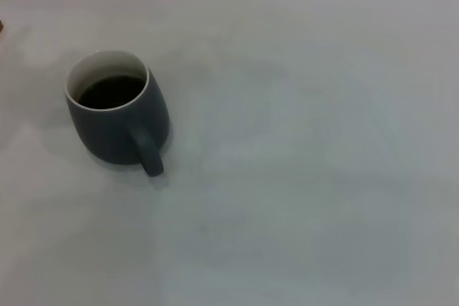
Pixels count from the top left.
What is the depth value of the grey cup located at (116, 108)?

0.493 m, roughly.

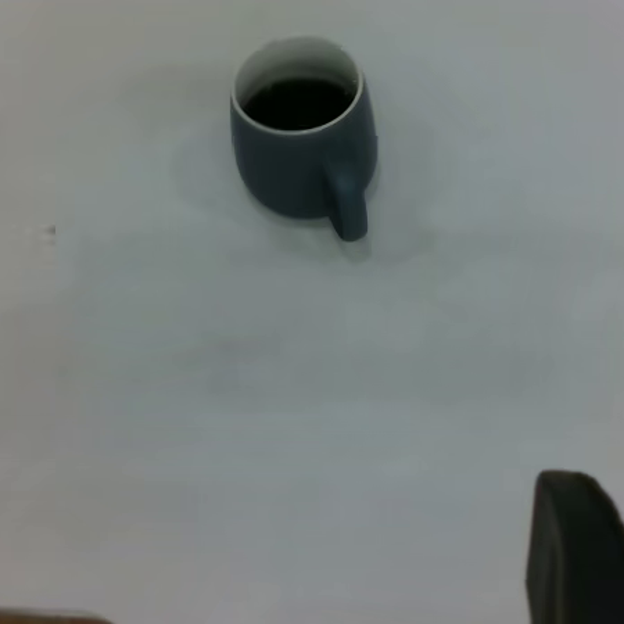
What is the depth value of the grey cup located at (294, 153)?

0.502 m, roughly.

